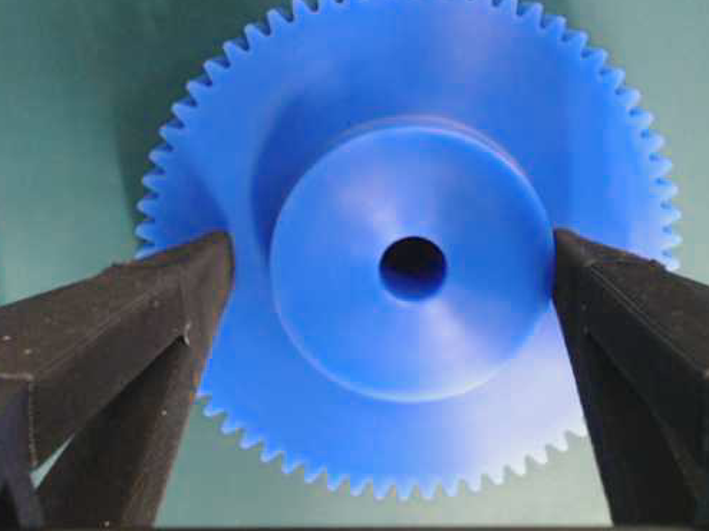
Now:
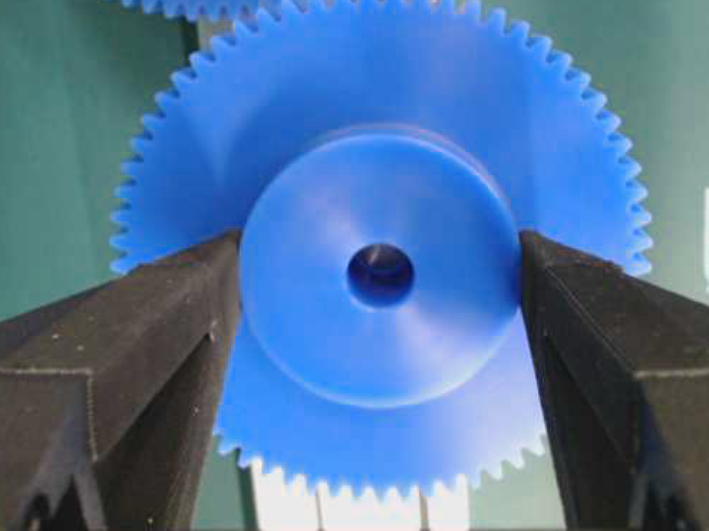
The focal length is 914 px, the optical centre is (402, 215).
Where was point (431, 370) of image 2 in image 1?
moved
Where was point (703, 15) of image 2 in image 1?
out of view
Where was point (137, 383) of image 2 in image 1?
on the gripper
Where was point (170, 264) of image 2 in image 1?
on the gripper
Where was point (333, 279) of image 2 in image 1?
moved
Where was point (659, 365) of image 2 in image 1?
on the gripper
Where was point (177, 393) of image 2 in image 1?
on the gripper
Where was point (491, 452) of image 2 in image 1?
moved
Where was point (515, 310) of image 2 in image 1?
moved
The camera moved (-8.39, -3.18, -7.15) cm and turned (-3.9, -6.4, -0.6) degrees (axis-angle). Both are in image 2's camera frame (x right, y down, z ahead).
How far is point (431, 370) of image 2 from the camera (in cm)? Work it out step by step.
In image 1: it moved, so can't triangulate
Depth by eye ≈ 16.2 cm
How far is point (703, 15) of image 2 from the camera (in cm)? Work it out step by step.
In image 1: out of view, so can't triangulate
Depth by eye ≈ 24.6 cm
